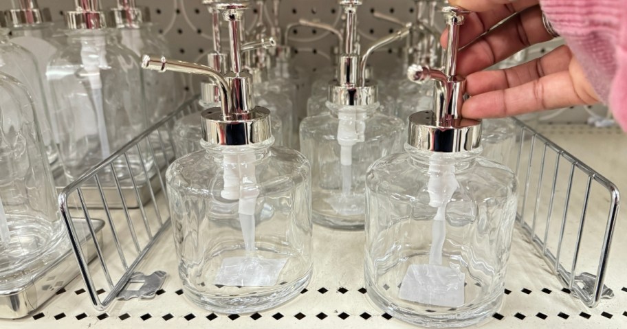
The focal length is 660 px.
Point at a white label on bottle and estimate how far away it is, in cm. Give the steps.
Location: (249, 271)
Endpoints: (216, 275), (282, 268)
Apparent size = sqrt((282 - 216)^2 + (275 - 268)^2) = 66 px
Physical size ≈ 4.2 cm
Distance = focal length * physical size / apparent size = 660 * 4.2 / 66 = 42.0 cm
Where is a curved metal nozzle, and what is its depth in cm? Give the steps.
Location: (192, 70)
Endpoints: (144, 55), (229, 94)
Apparent size = sqrt((229 - 144)^2 + (94 - 55)^2) = 94 px
Physical size ≈ 5.1 cm
Distance = focal length * physical size / apparent size = 660 * 5.1 / 94 = 35.8 cm
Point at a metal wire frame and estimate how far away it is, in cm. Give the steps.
Location: (139, 235)
Endpoints: (91, 301), (194, 97)
Apparent size = sqrt((194 - 91)^2 + (301 - 97)^2) = 229 px
Physical size ≈ 15.5 cm
Distance = focal length * physical size / apparent size = 660 * 15.5 / 229 = 44.7 cm
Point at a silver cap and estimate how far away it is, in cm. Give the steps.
Location: (445, 100)
Endpoints: (441, 151), (449, 7)
Apparent size = sqrt((449 - 441)^2 + (151 - 7)^2) = 144 px
Physical size ≈ 7.9 cm
Distance = focal length * physical size / apparent size = 660 * 7.9 / 144 = 36.2 cm
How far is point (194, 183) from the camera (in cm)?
39.9
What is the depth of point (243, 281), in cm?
40.4
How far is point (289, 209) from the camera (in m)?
0.42
